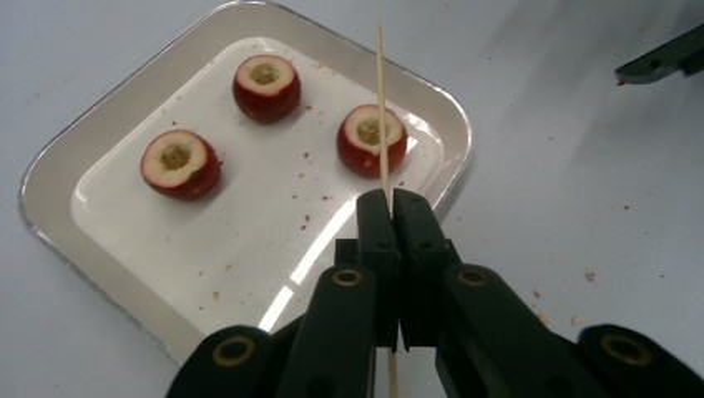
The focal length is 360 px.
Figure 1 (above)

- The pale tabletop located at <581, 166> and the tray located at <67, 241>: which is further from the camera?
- the pale tabletop
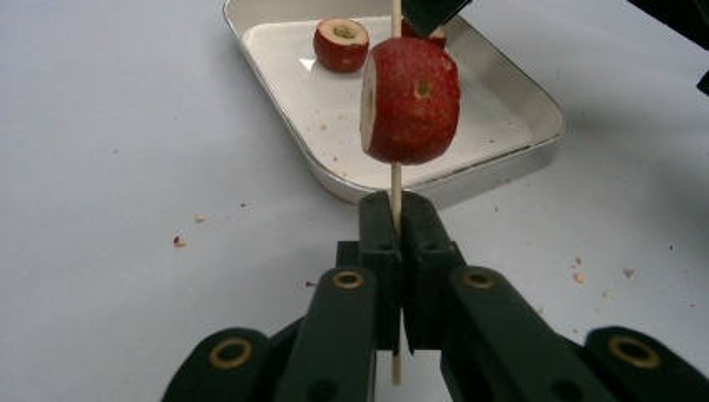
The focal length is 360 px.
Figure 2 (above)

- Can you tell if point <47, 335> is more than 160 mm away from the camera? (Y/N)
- N
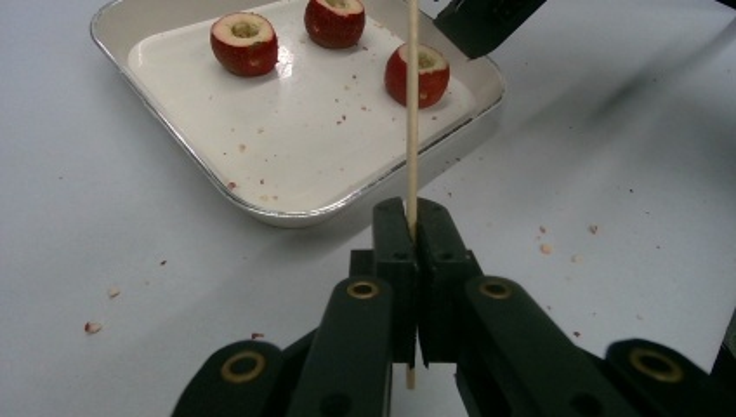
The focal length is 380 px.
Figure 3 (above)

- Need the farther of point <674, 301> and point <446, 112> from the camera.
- point <446, 112>
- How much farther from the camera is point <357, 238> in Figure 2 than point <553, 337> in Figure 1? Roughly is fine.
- 87 mm
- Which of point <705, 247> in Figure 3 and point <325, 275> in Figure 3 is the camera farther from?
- point <705, 247> in Figure 3
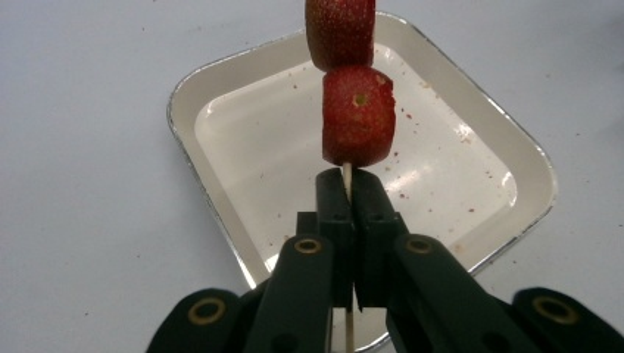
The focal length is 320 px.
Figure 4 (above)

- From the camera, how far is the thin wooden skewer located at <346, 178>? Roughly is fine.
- 96 mm
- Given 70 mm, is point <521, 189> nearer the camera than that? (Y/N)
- N
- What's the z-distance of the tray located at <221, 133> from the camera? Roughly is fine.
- 166 mm
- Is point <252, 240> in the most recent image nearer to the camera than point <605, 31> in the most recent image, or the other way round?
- point <252, 240> in the most recent image
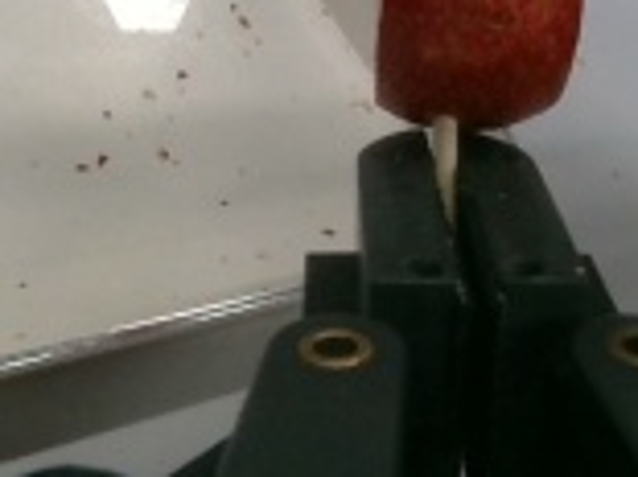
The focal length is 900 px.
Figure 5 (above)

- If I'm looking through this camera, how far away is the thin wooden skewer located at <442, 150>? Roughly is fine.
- 96 mm
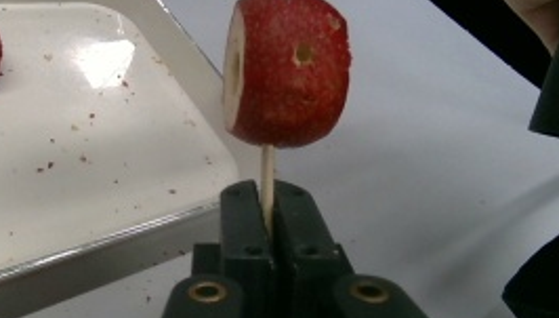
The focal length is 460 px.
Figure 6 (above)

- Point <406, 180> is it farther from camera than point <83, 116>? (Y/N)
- Y
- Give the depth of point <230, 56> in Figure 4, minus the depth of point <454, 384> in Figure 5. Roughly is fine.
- 88 mm
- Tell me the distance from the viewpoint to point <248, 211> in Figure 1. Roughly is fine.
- 157 mm
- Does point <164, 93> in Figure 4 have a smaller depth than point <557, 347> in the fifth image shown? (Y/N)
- N
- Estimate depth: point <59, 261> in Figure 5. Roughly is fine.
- 148 mm
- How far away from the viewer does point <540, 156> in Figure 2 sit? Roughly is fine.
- 200 mm
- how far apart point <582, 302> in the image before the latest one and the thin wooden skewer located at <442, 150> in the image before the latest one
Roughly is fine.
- 27 mm
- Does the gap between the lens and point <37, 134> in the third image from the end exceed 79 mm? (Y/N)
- Y
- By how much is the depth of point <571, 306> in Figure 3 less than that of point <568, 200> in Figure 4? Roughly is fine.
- 27 mm
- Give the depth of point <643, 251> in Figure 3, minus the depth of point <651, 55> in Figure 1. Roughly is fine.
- 26 mm
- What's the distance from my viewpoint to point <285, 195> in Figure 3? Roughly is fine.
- 144 mm
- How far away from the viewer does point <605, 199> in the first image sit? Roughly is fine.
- 163 mm
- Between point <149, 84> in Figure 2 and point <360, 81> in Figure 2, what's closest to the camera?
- point <149, 84> in Figure 2
